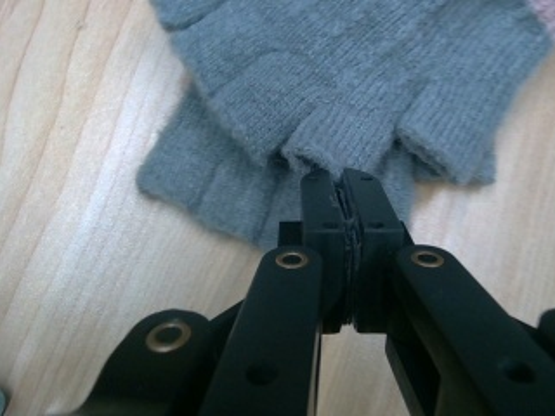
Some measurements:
Prompt: For the spot at 344,196 and the spot at 222,342, whose distance to the camera is larger?
Response: The spot at 344,196.

Prompt: Camera-to-spot at 365,182 range?
Response: 0.100 metres.

Prompt: camera to the spot at 228,160 distance pls
Response: 0.129 metres.

Prompt: Say the depth of the spot at 297,226.
Response: 0.097 metres.

Prompt: What's the 3D distance the spot at 514,71 to the spot at 365,182?
Response: 0.081 metres.

